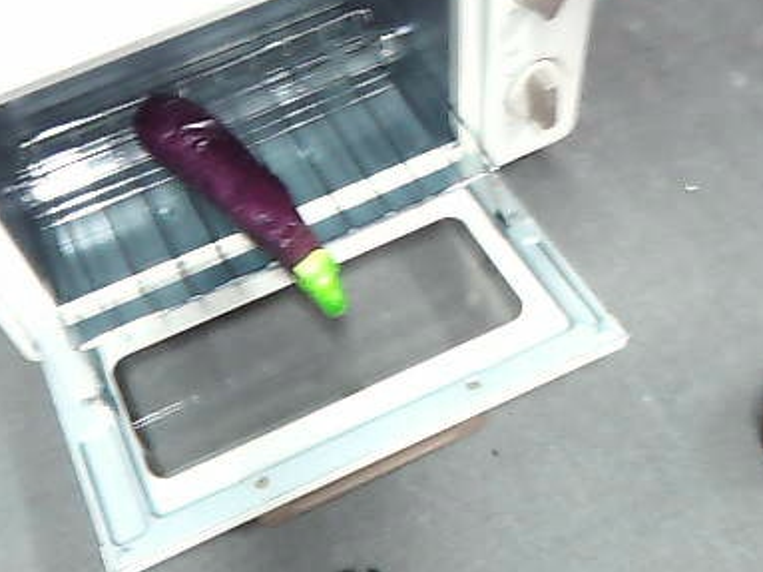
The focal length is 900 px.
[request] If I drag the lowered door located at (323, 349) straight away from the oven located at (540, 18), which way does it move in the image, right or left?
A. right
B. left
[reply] B.
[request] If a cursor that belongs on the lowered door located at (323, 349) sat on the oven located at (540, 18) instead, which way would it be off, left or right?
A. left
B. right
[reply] B.
